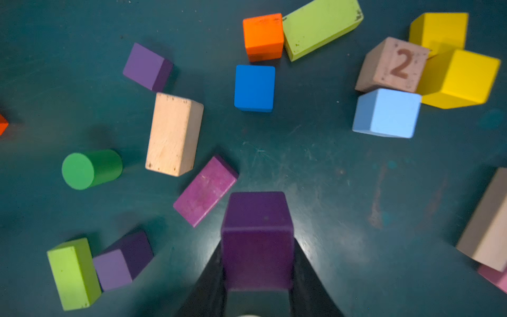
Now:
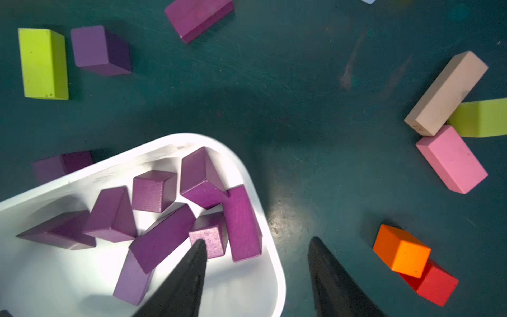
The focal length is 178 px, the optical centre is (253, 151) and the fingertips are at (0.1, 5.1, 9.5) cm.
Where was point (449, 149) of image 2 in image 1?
out of view
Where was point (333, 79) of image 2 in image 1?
[362, 220]
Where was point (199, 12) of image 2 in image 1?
[206, 200]
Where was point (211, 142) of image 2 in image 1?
out of view
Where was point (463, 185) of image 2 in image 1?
out of view
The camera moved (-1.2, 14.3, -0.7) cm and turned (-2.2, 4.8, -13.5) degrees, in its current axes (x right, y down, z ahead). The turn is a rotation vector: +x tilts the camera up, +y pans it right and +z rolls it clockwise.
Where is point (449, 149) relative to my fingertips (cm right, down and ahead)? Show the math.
Same point in image 1: out of view, so can't triangulate
Estimated depth ≈ 17.2 cm
Right of the camera ≈ 19.1 cm
Down from the camera ≈ -0.1 cm
Offset = (right, down, depth) − fingertips = (19.1, -0.1, 17.2) − (0.1, 5.1, 9.5) = (19.0, -5.2, 7.7) cm
Between the fingers? no
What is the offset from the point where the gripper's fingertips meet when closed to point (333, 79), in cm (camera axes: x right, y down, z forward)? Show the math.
Same point in image 1: (362, 220)
Lens distortion: small
With the camera's turn undone = (362, 220) rotated by (2.2, -4.8, 13.5) degrees = (324, 230)
Shift in y = 230 − 79 = 151 px
Pixels from centre = 230 − 151 = 79 px
Depth = (focal length × move down − pixels from centre × move ahead) / shift = (178 × 14.3 − 79 × (-0.7)) / 151 = (2545.4 − (-55.3)) / 151 = 2600.7 / 151 = 17.2 cm
Right of the camera ≈ 7.9 cm
Down from the camera ≈ -6.5 cm
Offset = (right, down, depth) − fingertips = (7.9, -6.5, 17.2) − (0.1, 5.1, 9.5) = (7.8, -11.6, 7.7) cm
Between the fingers? no
